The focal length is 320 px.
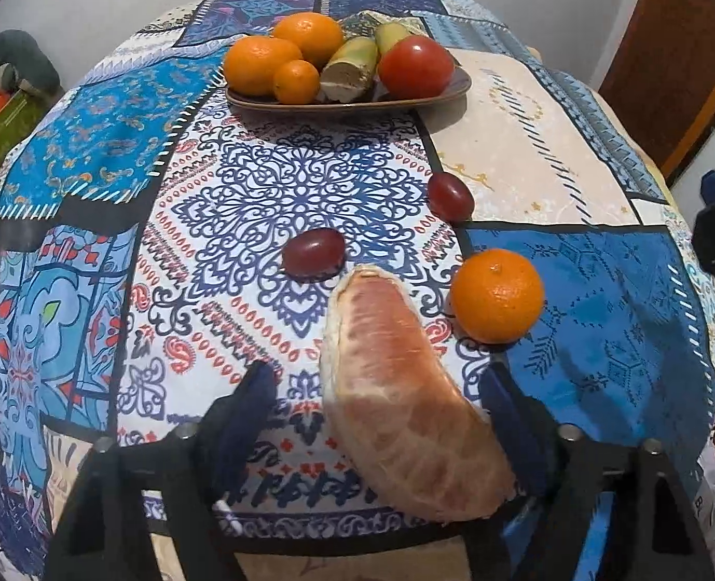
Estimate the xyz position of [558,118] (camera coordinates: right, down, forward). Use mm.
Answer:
(185, -162, 223)

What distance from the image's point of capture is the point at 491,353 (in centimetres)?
11.8

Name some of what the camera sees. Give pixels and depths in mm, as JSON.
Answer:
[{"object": "small loose orange", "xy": [497, 294], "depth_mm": 104}, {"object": "dark red grape", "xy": [313, 252], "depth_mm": 132}, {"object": "peeled pomelo segment", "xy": [405, 415], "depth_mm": 89}]

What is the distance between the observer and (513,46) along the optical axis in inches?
13.31

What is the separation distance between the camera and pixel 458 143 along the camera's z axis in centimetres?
18.6

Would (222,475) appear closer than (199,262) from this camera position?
Yes

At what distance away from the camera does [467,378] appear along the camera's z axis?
0.370 feet

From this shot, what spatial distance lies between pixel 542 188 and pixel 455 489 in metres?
0.18

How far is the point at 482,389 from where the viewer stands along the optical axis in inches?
4.00

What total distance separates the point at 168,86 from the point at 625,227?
0.43 meters

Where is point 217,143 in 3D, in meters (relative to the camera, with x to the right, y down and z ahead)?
(-0.094, -0.096, 0.181)

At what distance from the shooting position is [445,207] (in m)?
0.15

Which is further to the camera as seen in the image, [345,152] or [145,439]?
[345,152]

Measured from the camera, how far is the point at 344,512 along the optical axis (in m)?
0.09

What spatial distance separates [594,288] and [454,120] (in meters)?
0.15

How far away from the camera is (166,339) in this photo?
122mm

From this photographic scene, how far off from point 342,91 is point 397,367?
0.18m

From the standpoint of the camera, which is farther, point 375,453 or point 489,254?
point 489,254
